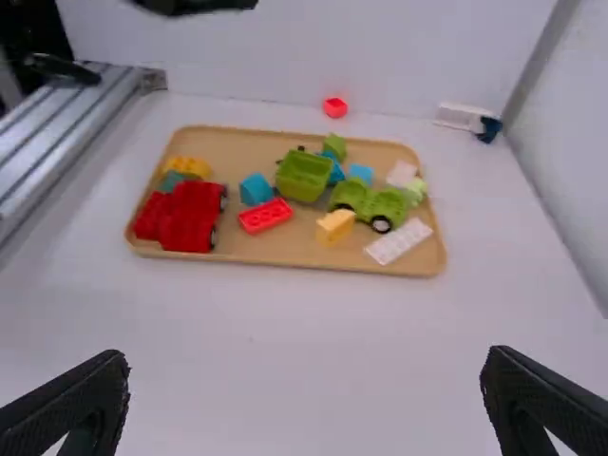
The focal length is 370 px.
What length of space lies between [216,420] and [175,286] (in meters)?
0.147

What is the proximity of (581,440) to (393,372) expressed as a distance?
30.6 centimetres

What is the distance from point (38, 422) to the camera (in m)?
0.065

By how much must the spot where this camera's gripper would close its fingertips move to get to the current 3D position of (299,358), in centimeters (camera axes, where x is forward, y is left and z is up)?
(25.8, 0.6, -8.5)

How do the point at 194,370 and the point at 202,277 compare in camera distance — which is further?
the point at 202,277

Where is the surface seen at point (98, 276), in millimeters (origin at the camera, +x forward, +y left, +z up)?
(396, 221, -48)

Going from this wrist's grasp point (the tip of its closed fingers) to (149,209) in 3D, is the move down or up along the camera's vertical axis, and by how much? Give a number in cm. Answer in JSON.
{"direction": "up", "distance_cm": 6.2}

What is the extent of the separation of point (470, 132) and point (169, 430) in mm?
664

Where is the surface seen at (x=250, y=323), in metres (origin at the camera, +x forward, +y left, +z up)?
(0.374, 0.055, -0.091)

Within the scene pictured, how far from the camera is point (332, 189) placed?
52.5cm

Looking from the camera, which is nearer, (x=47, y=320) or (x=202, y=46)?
(x=47, y=320)

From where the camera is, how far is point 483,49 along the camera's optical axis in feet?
2.020

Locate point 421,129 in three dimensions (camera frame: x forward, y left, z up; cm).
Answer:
(67.5, -21.1, 18.7)

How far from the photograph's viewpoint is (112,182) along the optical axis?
0.501 meters

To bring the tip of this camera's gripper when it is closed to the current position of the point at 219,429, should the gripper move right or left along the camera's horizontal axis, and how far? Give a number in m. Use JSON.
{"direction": "left", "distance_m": 0.071}

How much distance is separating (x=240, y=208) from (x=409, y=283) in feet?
0.749

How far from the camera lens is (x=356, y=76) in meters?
0.659

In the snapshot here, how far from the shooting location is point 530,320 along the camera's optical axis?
40.6cm

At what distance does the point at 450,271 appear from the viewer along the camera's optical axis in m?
0.445

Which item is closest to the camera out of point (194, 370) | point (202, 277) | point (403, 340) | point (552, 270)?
point (194, 370)

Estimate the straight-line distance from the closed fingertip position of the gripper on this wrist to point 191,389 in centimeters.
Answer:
26.9

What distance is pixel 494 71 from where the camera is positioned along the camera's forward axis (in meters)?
0.639

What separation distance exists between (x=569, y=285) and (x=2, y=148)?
2.400 feet

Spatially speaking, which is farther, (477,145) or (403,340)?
(477,145)

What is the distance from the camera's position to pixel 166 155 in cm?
54.1

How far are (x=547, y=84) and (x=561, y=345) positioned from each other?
0.448 meters

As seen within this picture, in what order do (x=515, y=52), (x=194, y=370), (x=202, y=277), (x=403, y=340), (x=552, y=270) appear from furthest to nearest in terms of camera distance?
(x=515, y=52) > (x=552, y=270) > (x=202, y=277) > (x=403, y=340) > (x=194, y=370)
